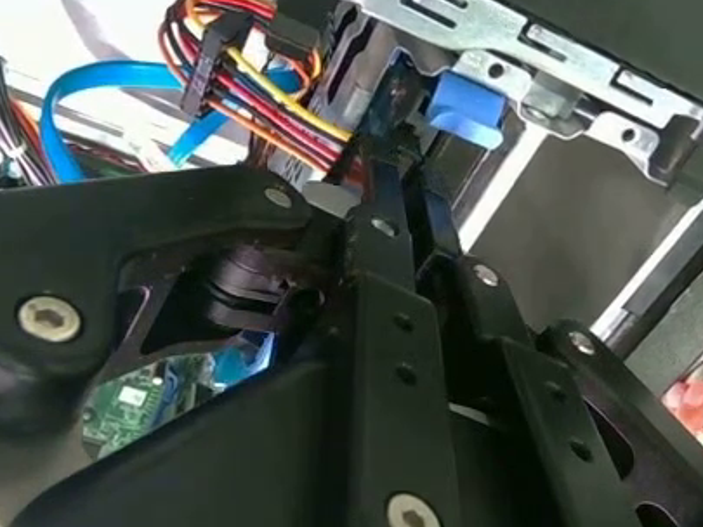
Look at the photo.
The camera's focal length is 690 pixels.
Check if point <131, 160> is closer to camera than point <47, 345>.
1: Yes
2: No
2

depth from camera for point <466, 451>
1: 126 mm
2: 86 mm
2

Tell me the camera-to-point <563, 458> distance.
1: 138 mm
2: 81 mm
2

